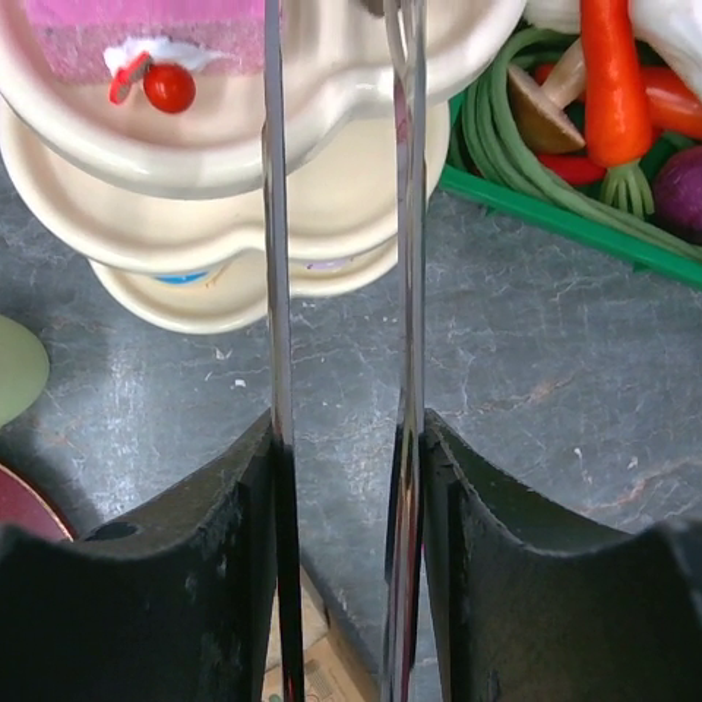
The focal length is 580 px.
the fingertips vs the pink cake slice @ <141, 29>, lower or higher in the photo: Lower
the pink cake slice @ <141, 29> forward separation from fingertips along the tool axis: 78 millimeters
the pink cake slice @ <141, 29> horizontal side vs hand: Left
